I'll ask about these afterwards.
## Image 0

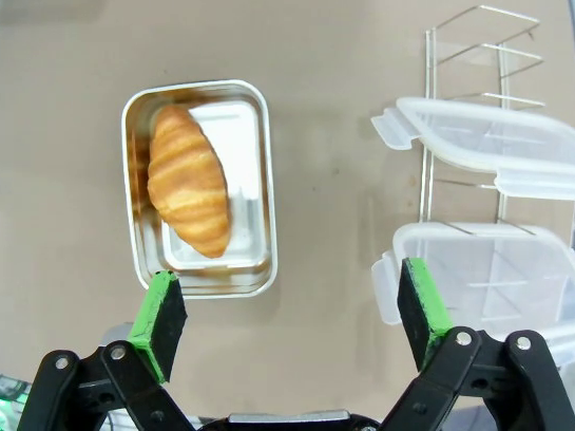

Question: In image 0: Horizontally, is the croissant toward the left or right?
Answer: Left.

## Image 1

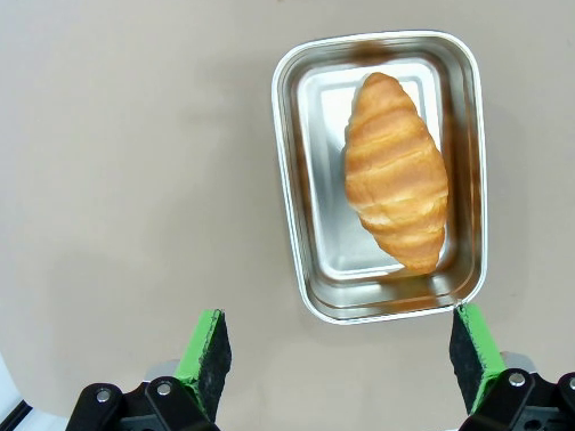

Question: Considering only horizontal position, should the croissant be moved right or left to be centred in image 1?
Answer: Left.

